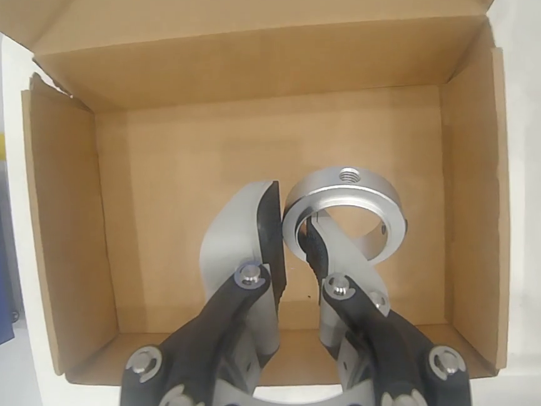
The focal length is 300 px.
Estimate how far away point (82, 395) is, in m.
0.28
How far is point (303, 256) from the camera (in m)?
0.14
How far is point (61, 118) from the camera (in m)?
0.22
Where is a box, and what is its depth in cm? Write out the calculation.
Position in the image: (227, 35)
Opposite edges: (25, 132), (505, 132)
Size in pixels = 505 - 25 = 480 px
Actual size ~ 31.7 cm
Depth = focal length * actual size / size in pixels = 300 * 31.7 / 480 = 19.8 cm
